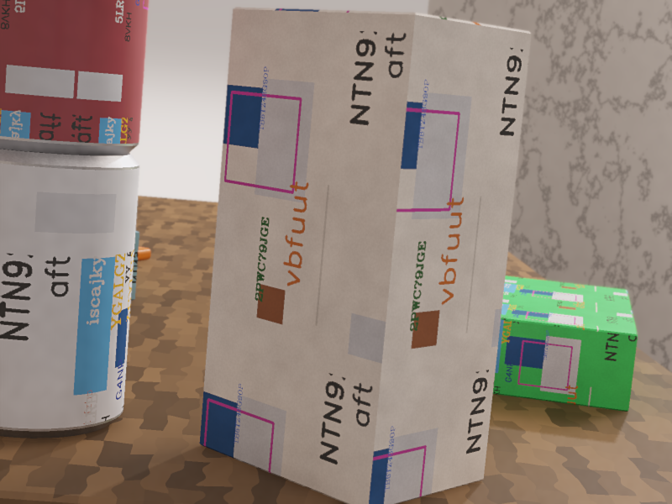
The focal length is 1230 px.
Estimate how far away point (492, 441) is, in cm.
52.9
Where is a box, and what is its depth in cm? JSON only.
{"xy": [362, 248], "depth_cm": 42.2}
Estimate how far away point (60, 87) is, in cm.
45.6
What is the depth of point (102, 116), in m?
0.467
